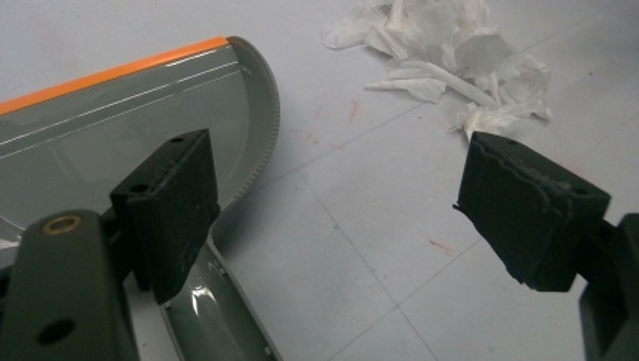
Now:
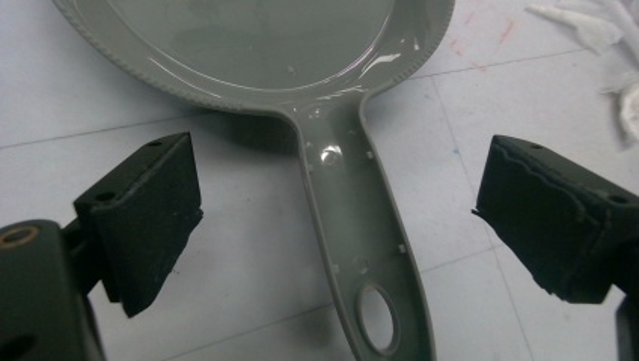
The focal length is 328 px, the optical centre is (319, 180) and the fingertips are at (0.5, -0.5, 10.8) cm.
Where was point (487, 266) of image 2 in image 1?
[397, 327]
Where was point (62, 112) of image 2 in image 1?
out of view
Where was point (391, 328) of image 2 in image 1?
out of view
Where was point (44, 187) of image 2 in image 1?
out of view
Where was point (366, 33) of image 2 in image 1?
[232, 154]
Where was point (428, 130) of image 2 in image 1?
[306, 217]
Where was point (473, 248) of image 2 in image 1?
[378, 314]
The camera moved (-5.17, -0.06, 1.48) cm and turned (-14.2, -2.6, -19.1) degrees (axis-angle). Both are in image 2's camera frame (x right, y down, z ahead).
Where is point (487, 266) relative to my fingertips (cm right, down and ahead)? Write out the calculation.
Same point in image 1: (397, 327)
Lens distortion: small
Without the rotation = (397, 327) rotated by (14.2, 2.6, 19.1) degrees = (370, 258)
Disparity in x = 370 - 487 = -117 px
Pixels from centre = 370 - 319 = 51 px
Depth = (focal length × move right - pixels from centre × move ahead) / disparity = (328 × (-5.17) - 51 × 1.48) / (-117) = (-1695.76 - 75.48) / (-117) = -1771.24 / (-117) = 15.1 cm
Right of the camera = (x - centre x) × depth / focal length = (487 - 319) × 15.1 / 328 = 7.7 cm
Down from the camera = (y - centre y) × depth / focal length = (266 - 180) × 15.1 / 328 = 4.0 cm
Offset = (right, down, depth) - fingertips = (7.7, 4.0, 15.1) - (0.5, -0.5, 10.8) = (7.2, 4.5, 4.3) cm
Is that point where the fingertips would close? no
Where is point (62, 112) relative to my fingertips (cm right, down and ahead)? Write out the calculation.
Same point in image 1: out of view, so can't triangulate
Estimated depth ≈ 12.8 cm
Right of the camera = (x - centre x) × depth / focal length = (62 - 319) × 12.8 / 328 = -10.0 cm
Down from the camera = (y - centre y) × depth / focal length = (112 - 180) × 12.8 / 328 = -2.7 cm
Offset = (right, down, depth) - fingertips = (-10.0, -2.7, 12.8) - (0.5, -0.5, 10.8) = (-10.5, -2.2, 2.0) cm
Is that point where the fingertips would close? no
